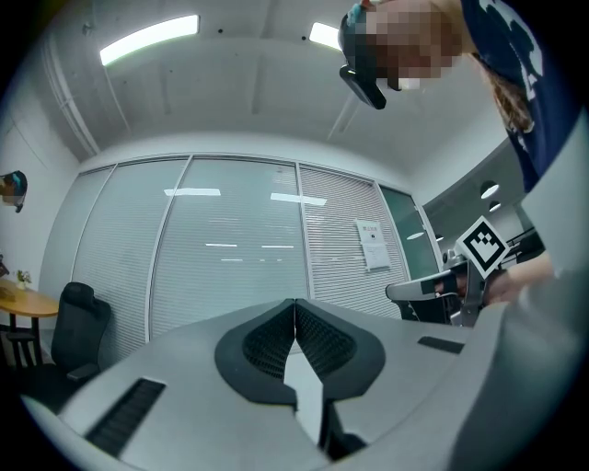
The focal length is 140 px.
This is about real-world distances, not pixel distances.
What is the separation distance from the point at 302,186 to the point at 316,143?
0.892 metres

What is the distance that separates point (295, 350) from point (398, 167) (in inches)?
125.18

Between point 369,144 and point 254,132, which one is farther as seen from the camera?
point 369,144

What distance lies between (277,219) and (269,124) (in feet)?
5.068

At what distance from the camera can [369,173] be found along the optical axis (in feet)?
5.682

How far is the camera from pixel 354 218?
4.254 ft

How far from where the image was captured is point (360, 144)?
79.85 inches

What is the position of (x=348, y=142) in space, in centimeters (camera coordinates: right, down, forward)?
(88.3, -151.1, 195.1)

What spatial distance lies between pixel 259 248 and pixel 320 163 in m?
1.225

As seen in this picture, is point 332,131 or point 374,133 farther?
point 374,133

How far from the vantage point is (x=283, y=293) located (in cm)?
87.2

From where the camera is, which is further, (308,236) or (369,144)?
(369,144)

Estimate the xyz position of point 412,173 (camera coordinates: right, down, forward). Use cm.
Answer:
(220.0, -113.2, 200.1)

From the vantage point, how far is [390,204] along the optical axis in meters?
1.610

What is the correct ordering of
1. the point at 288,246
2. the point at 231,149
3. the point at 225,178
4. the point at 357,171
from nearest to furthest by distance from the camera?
the point at 288,246, the point at 225,178, the point at 231,149, the point at 357,171

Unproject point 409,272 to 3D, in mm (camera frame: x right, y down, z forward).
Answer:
(1201, 407, 1187)

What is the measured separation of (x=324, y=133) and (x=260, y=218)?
181.2 cm

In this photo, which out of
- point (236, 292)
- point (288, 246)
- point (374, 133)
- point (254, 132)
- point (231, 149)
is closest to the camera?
point (236, 292)

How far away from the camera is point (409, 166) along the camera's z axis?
204.3 cm

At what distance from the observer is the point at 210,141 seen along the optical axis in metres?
1.257

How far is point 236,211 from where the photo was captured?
3.342 ft

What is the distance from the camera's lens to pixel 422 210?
1.820 m

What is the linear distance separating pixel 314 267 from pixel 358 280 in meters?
0.401
